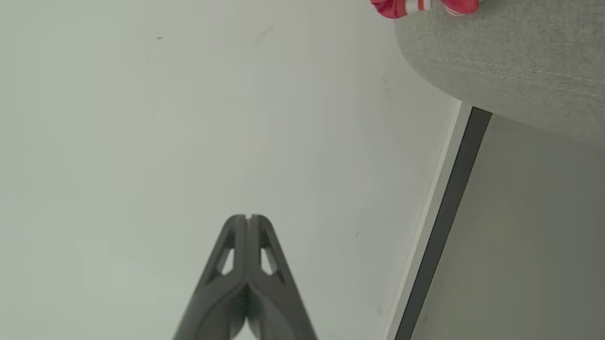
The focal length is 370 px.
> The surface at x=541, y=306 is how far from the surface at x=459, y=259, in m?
approx. 0.199 m
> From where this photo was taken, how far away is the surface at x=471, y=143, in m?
approx. 0.728 m
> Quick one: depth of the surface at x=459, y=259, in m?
approx. 0.776 m
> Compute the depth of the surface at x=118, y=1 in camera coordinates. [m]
approx. 0.544 m
